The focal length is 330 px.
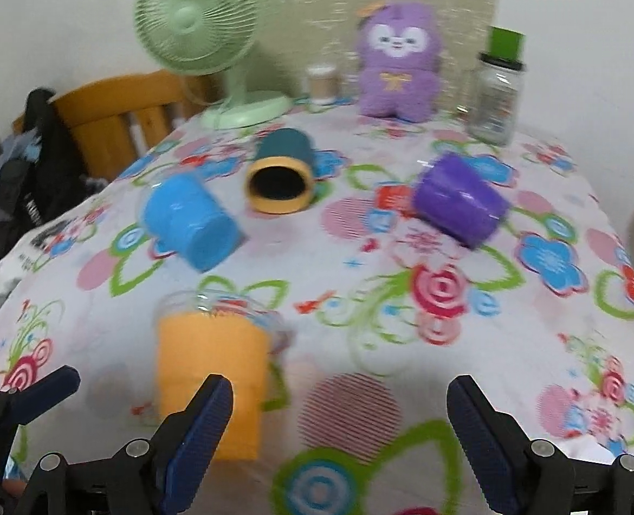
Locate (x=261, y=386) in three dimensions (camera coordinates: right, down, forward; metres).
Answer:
(-0.032, 0.072, 0.175)

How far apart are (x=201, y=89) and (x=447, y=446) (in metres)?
0.750

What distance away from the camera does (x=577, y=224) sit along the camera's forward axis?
0.303 metres

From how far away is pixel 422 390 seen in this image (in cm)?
19.0

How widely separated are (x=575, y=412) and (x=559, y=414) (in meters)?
0.015

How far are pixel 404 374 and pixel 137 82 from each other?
0.839 meters

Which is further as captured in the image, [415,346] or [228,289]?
[228,289]

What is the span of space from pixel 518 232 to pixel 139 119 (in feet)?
2.841

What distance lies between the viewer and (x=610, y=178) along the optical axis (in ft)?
1.656

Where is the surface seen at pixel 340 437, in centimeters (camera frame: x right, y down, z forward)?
(1.2, 10.4, 17.4)

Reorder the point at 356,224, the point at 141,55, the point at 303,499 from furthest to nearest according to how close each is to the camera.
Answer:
the point at 141,55
the point at 356,224
the point at 303,499

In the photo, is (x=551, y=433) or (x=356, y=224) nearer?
(x=551, y=433)

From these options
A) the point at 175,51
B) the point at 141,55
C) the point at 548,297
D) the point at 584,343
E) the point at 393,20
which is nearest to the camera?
the point at 584,343

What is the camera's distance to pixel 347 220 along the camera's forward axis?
0.318 m

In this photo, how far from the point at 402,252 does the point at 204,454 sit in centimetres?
23.4

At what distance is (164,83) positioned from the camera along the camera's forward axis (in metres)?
0.637

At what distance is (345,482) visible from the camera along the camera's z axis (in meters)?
0.153

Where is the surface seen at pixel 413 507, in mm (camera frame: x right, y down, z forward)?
(51, 134, 138)

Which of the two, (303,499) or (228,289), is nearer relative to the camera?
(303,499)

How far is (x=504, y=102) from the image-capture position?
1.306 feet

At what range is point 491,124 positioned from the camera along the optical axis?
429 millimetres

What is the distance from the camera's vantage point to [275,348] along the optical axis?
22.3 cm

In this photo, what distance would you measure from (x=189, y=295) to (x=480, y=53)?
499 mm
